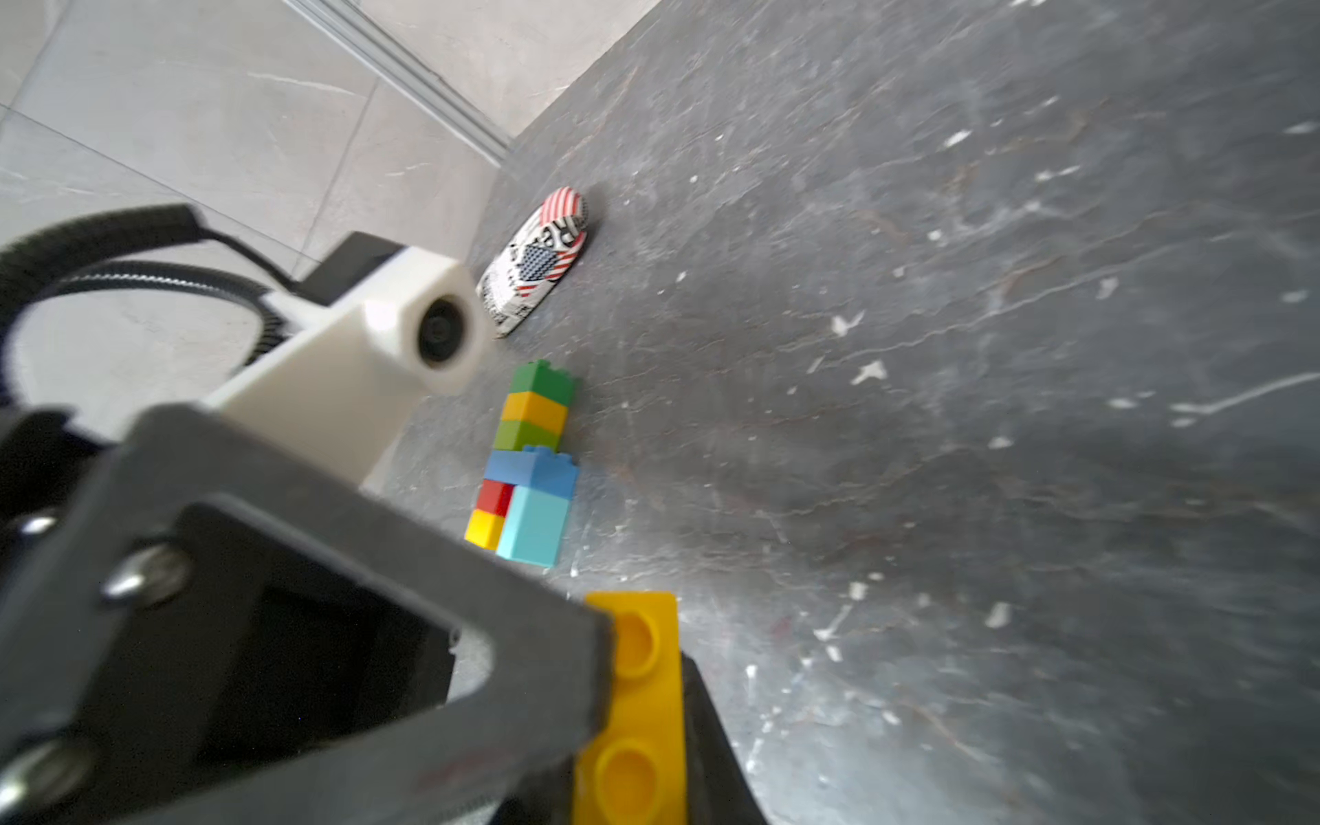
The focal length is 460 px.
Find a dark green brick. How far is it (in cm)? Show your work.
Position in the image: (538, 379)
Edge pixels: (515, 373), (573, 387)
Size in pixels = √((573 − 515)² + (387 − 373)²) = 60 px
Actual size ≈ 4.0 cm
Distance from the camera = focal length × actual size ÷ size in pixels = 460 × 4.0 ÷ 60 = 30.7 cm
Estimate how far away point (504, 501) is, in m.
0.28
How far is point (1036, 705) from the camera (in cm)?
11.3
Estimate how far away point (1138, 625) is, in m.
0.11
